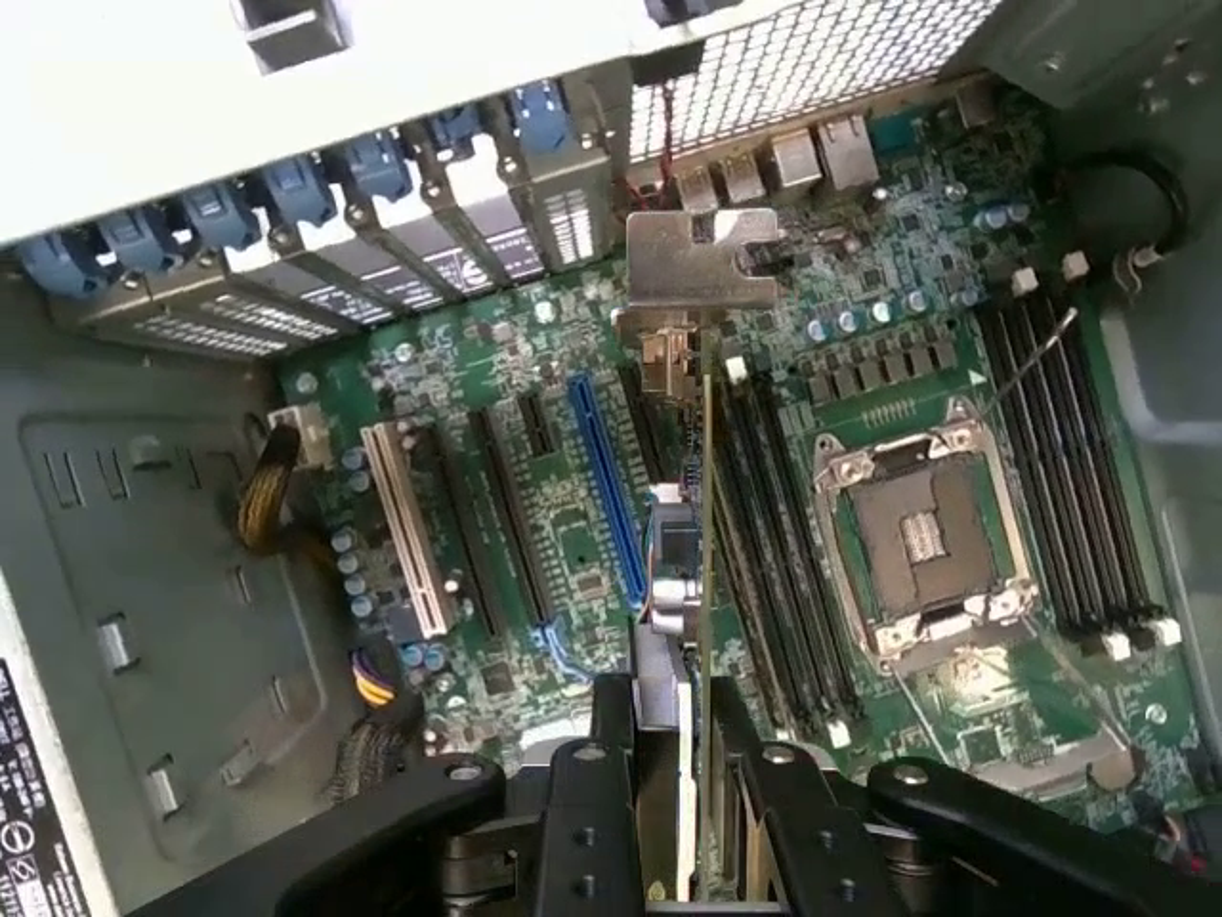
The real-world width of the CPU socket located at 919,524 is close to 7.7 centimetres.
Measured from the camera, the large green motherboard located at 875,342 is 29.8 centimetres away.
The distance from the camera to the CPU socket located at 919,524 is 30.1 centimetres.
